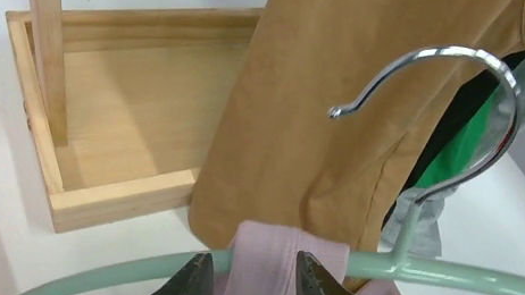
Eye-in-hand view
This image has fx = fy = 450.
Is the silver hook at (498, 67) positioned on the right or on the left of the fabric at (356, 1), as seen in the image? Answer: right
Tell me if the fabric at (356, 1) is up or down from the silver hook at (498, 67) in this photo. Answer: up
Moving forward 500 mm, would the gripper's fingertips stop short of the silver hook at (498, 67)? True or false? Answer: False
